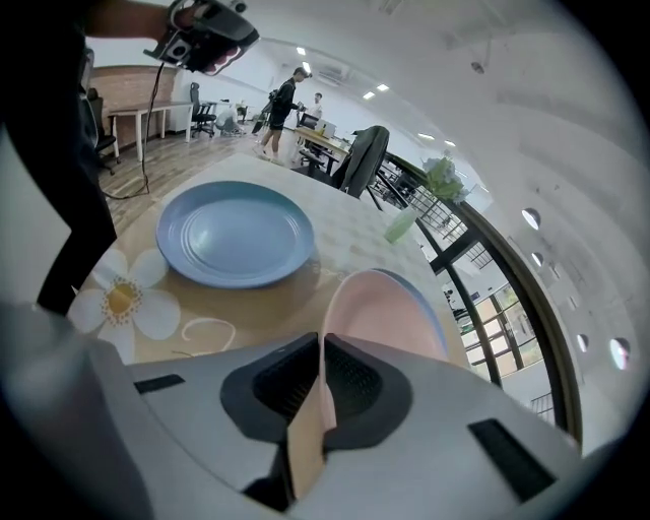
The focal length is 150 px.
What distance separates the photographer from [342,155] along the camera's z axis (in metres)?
1.906

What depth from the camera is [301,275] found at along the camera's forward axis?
0.246 metres

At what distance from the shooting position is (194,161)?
5.109 ft

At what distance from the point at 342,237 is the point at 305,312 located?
0.221m

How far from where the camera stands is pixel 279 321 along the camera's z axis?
185mm

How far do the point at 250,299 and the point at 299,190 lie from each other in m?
0.366

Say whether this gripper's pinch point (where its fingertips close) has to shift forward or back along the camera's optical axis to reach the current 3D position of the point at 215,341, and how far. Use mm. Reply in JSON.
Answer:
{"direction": "forward", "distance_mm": 30}

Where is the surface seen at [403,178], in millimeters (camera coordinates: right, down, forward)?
(2028, -2070, 3423)

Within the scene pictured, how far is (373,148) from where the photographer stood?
1.045m

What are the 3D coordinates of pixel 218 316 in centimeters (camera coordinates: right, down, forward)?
(-12.5, 6.8, 15.4)

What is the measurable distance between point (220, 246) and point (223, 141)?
3821 mm

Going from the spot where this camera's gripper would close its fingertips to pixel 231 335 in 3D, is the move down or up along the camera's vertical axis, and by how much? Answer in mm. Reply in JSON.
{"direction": "down", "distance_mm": 35}

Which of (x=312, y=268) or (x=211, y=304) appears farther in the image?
(x=312, y=268)

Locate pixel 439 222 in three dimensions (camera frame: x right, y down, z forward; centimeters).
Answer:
(355.0, -111.1, 404.8)

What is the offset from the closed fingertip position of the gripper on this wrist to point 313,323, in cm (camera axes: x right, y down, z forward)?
(-0.9, 3.7, 9.6)

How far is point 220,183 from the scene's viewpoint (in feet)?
0.833

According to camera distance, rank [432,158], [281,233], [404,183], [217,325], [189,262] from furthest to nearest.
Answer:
1. [404,183]
2. [432,158]
3. [281,233]
4. [189,262]
5. [217,325]

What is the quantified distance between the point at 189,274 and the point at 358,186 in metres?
1.366

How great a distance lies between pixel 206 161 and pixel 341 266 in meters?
2.642

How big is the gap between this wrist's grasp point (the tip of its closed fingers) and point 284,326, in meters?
0.095

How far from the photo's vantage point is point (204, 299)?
15.8cm

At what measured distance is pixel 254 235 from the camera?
25.5cm

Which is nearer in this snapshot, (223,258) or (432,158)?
(223,258)

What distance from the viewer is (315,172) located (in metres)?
1.457

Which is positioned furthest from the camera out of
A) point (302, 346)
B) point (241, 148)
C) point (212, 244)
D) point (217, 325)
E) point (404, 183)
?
point (404, 183)

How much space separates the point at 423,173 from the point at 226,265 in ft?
3.595

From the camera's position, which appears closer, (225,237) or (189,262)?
(189,262)
